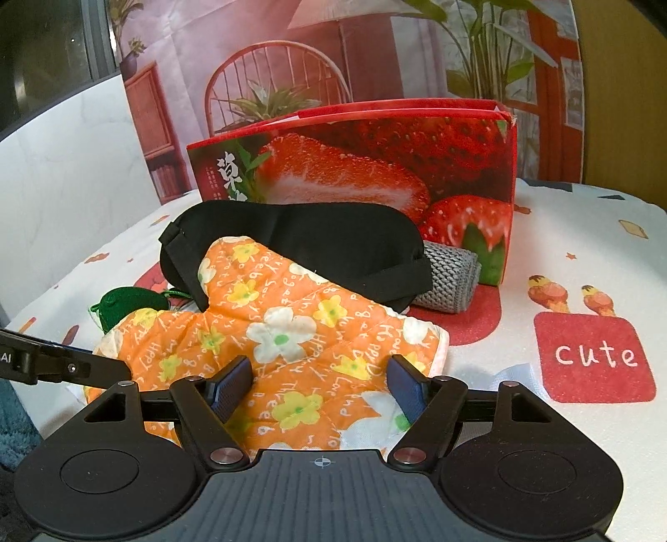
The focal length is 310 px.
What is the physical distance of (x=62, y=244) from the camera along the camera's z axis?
36.39 inches

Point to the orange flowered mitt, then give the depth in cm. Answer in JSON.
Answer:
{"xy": [291, 333], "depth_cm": 16.1}

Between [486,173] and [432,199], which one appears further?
[432,199]

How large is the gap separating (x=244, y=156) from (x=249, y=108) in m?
0.538

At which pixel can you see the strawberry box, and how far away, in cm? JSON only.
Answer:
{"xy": [375, 175], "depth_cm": 21.0}

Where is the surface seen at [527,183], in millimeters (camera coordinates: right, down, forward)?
(332, -172, 394)

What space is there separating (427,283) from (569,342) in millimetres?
109

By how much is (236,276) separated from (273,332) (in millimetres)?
50

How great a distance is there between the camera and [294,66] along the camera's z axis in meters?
0.563

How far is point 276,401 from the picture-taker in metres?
0.131

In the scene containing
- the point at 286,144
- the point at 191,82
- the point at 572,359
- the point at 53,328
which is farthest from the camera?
the point at 191,82

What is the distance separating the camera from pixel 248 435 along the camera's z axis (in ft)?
0.383

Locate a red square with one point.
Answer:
(594, 356)

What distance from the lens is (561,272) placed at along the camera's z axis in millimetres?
209

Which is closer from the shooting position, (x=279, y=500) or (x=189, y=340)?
(x=279, y=500)

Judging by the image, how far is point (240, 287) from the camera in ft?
0.614

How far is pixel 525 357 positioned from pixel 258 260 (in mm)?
179

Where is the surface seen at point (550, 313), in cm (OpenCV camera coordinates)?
(16.6, 1.6, 17.9)

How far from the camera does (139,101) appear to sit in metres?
0.743

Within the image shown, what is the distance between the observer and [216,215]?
0.859ft
